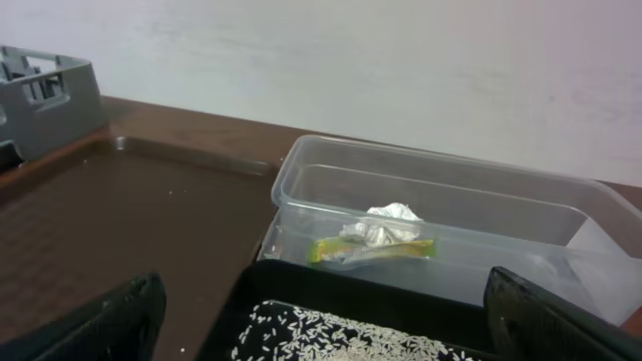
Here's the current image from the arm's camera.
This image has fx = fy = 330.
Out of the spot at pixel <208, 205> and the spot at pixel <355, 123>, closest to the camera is the spot at pixel <208, 205>.
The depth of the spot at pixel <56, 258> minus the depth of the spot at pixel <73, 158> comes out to -5.1 inches.
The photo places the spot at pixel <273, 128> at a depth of 23.3 inches.
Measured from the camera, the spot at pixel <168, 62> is 23.3 inches away.
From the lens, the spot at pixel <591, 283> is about 10.4 inches away.
